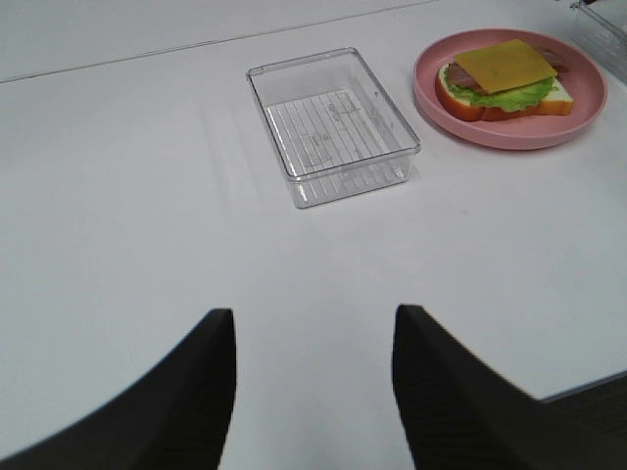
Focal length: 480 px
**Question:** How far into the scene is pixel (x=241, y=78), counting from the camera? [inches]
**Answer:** 24.7 in.

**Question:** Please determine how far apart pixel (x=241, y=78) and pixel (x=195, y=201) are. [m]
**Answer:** 0.214 m.

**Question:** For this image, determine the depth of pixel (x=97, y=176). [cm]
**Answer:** 51.8 cm.

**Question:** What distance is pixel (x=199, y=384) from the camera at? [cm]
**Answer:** 8.7 cm.

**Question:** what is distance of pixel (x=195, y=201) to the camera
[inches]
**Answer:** 19.3 in.

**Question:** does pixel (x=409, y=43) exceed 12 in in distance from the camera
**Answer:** Yes.

